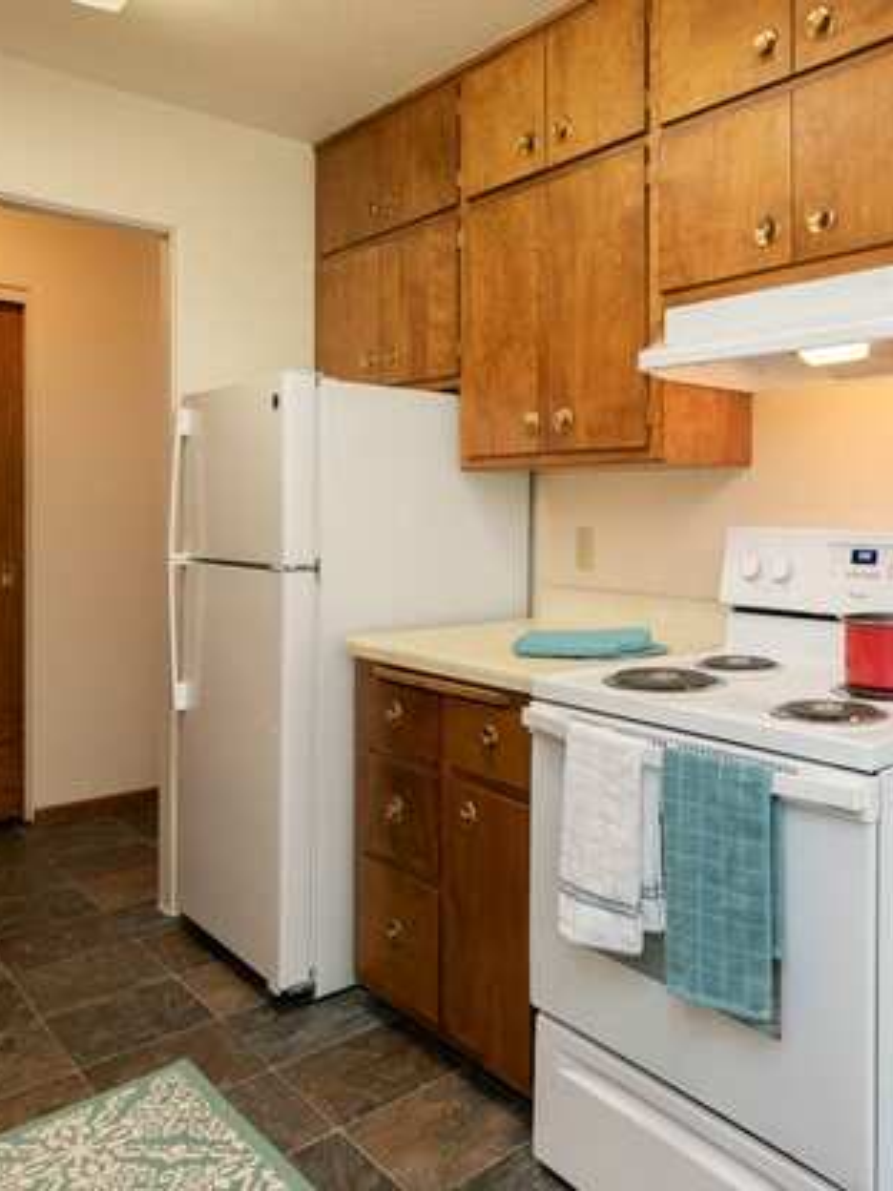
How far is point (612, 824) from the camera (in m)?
1.683
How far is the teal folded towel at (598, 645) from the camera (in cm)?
239.1
